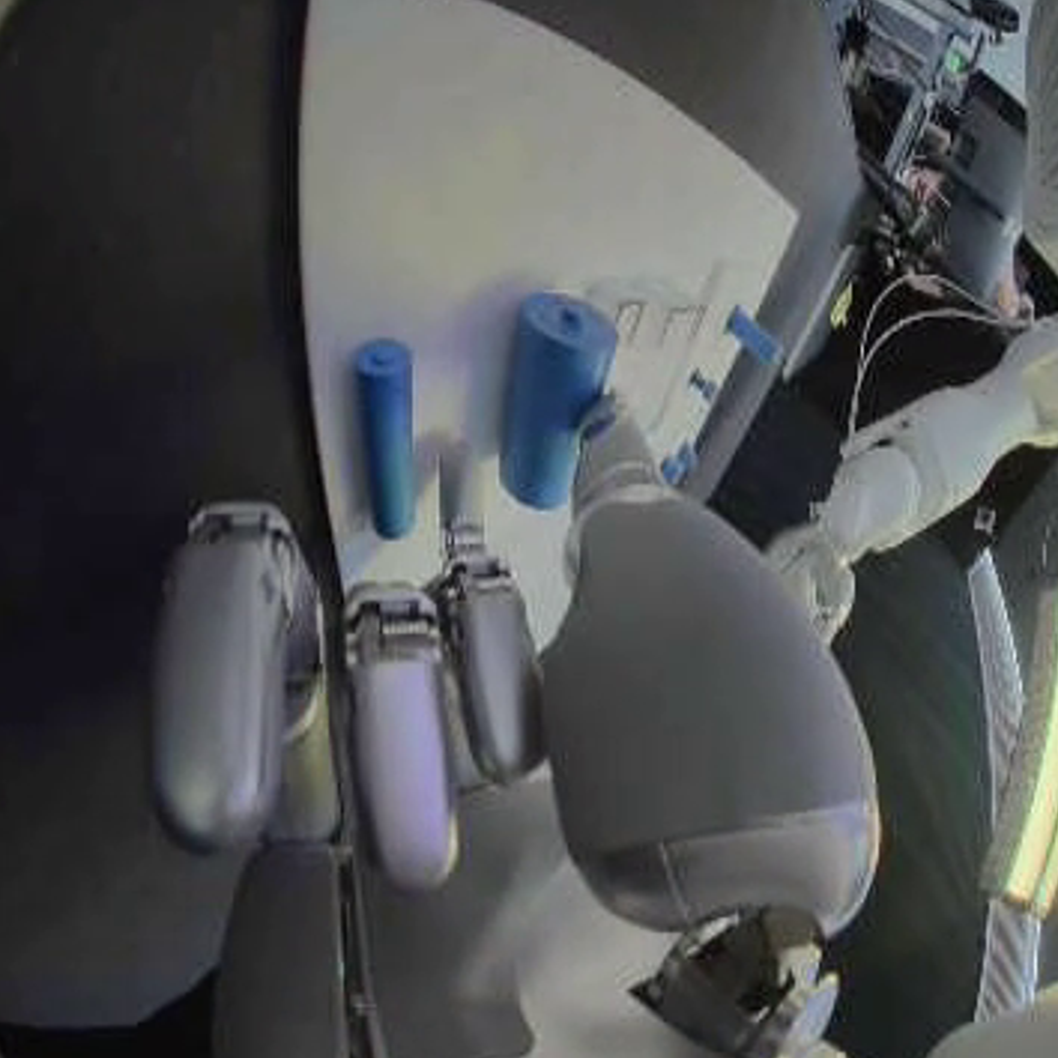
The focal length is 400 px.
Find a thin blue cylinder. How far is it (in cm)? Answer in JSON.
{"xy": [384, 434], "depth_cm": 9.4}
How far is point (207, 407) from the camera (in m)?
0.070
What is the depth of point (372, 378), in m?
0.085
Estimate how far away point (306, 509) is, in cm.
10.8
